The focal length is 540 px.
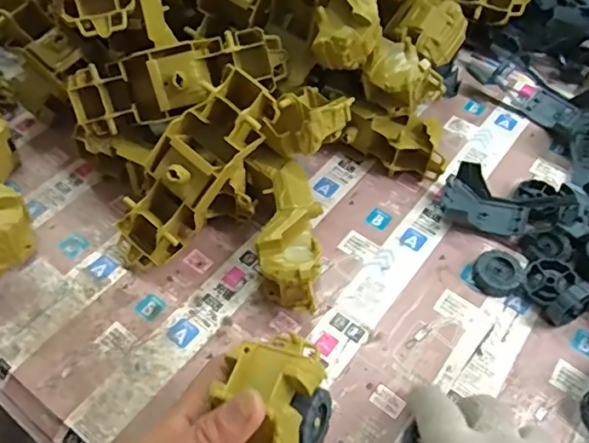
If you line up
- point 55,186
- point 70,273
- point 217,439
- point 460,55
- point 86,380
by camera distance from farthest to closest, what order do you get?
point 460,55, point 55,186, point 70,273, point 86,380, point 217,439

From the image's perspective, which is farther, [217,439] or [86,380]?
[86,380]

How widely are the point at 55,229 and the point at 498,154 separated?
429 millimetres

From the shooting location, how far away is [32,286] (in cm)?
44.3

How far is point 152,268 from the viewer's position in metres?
0.450

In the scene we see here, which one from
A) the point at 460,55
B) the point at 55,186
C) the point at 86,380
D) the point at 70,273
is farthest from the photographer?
the point at 460,55

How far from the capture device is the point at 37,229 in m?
0.475

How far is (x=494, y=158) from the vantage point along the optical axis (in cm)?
53.7

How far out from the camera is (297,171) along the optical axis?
44.7 cm

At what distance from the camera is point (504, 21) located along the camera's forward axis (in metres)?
0.568

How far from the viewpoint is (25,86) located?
0.523m

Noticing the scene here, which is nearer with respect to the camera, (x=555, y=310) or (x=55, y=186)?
(x=555, y=310)

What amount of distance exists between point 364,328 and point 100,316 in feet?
0.694

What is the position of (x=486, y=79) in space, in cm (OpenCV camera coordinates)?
(20.6, -15.2, 57.7)

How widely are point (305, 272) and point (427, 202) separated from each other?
16.7 centimetres

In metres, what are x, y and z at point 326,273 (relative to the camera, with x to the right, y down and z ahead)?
(0.027, 0.044, 0.456)

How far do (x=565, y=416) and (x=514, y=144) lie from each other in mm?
270

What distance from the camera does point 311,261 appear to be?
0.409 metres

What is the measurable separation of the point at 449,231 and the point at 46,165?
1.281 ft

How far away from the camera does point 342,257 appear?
0.466m

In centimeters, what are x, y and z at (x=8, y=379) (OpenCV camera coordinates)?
(-21.4, 11.8, 40.2)

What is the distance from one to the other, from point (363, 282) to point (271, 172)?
0.121 m

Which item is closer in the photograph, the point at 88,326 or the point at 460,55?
the point at 88,326
